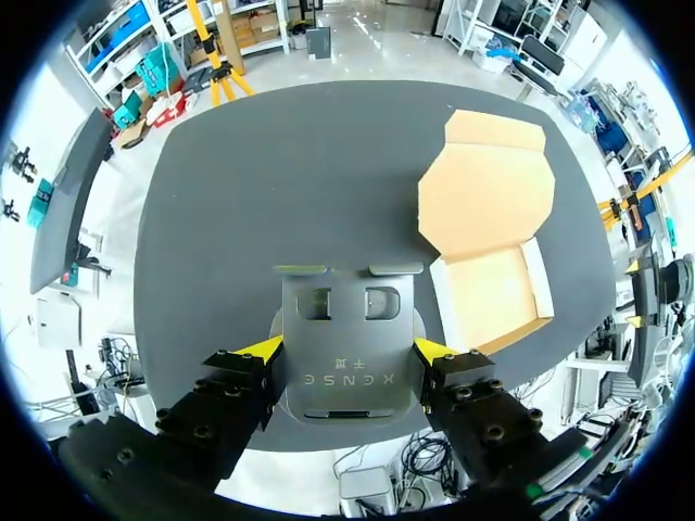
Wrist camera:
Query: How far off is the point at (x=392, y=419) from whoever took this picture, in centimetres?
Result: 9.2
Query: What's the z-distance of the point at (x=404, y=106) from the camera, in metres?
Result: 0.395
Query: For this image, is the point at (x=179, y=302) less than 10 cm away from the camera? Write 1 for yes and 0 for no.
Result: 0
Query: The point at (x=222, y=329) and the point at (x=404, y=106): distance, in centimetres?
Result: 52.2
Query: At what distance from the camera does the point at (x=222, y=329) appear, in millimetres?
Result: 283
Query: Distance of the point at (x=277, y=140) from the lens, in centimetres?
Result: 36.6
